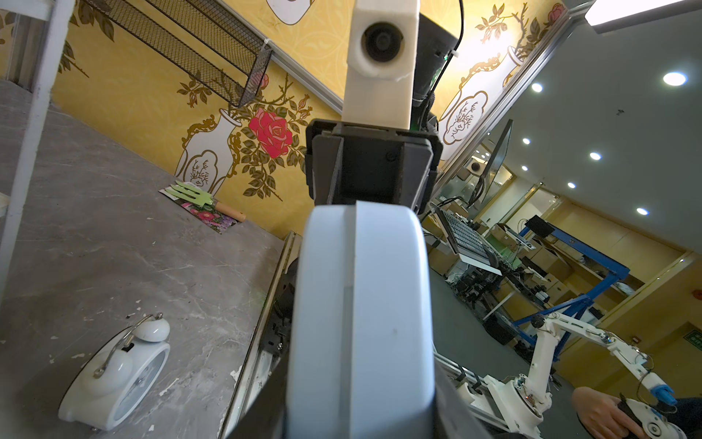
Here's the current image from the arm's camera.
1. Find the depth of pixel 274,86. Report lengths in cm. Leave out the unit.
66.8
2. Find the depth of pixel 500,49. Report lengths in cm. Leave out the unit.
67.2
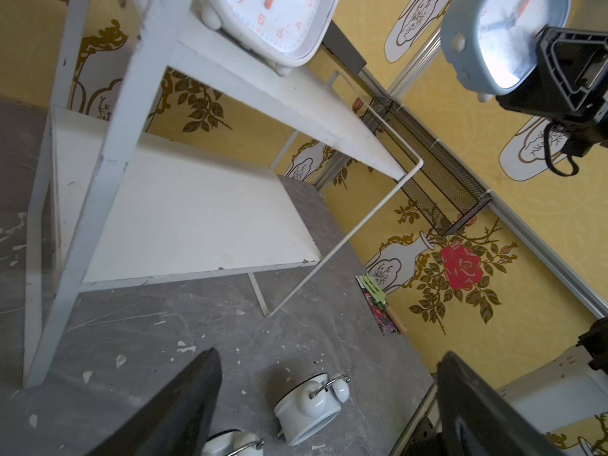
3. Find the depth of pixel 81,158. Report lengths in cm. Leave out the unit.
25.1
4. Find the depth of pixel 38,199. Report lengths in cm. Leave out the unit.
34.3
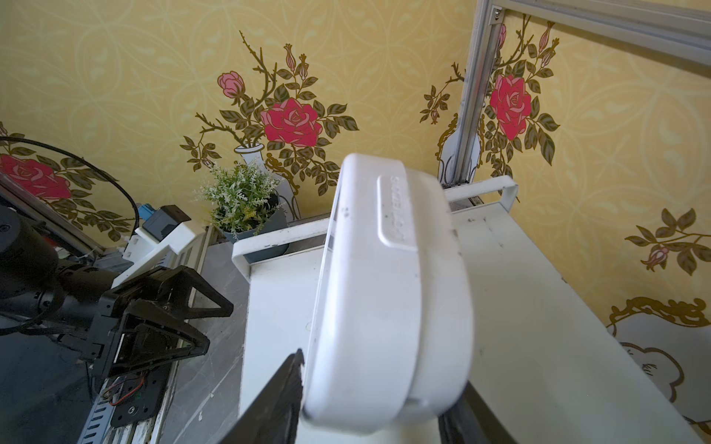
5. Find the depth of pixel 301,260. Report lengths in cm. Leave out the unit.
18.3
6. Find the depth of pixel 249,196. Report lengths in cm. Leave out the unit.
49.6
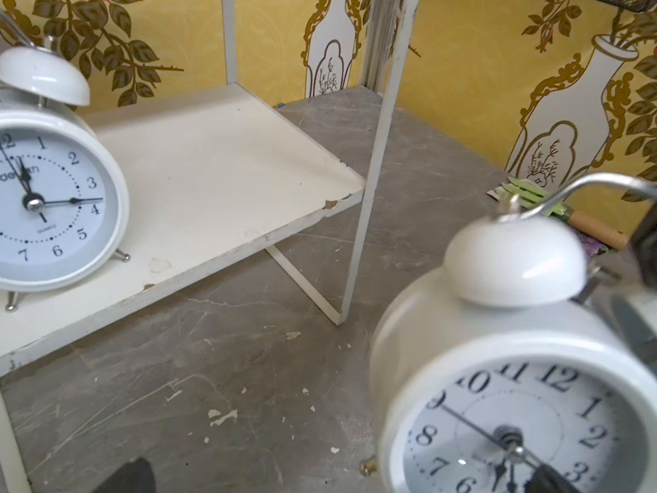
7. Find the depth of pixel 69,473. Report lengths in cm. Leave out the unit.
28.0
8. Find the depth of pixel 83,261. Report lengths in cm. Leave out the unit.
18.8
